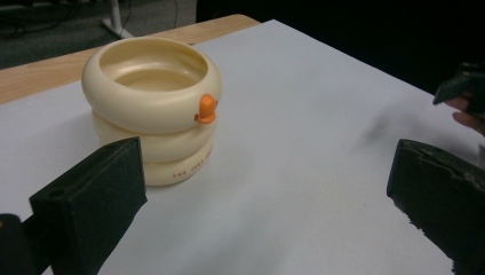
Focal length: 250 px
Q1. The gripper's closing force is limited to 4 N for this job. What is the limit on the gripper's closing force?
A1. The closing force is limited to 4 N.

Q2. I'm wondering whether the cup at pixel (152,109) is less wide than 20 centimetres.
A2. Yes

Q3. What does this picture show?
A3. A cream-colored, ringed container with a small orange beak-like detail stands on a white surface between two dark gripper fingers, with part of another dark object at the right edge.

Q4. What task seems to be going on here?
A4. The gripper seems to be approaching the cream-colored container, perhaps to pick it up.

